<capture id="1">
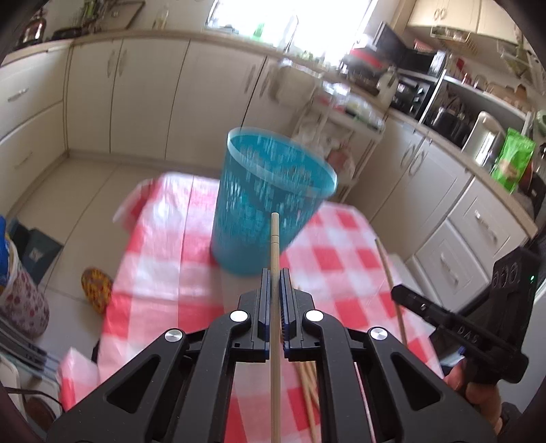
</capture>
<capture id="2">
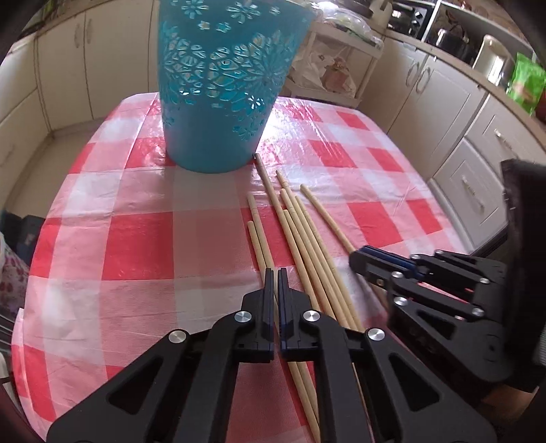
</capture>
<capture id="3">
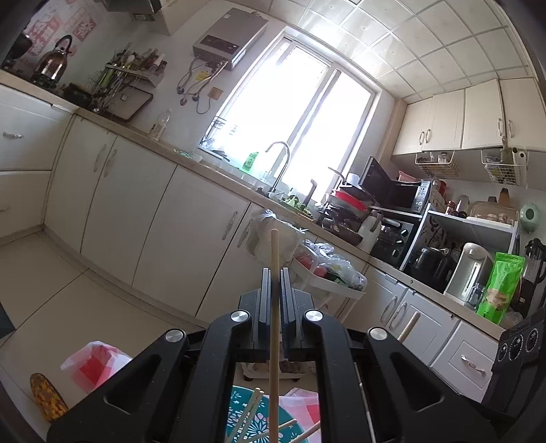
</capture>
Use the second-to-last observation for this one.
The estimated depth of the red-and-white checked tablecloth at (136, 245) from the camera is 12.7 centimeters.
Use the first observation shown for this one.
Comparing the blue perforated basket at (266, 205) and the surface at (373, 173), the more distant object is the surface at (373, 173).
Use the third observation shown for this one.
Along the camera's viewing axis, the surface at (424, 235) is 105.0 centimeters out.
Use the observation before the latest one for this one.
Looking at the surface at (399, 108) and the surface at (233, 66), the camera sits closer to the surface at (233, 66).
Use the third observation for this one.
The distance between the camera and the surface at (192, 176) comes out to 84.6 centimeters.
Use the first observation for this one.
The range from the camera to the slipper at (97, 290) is 41.8 centimeters.
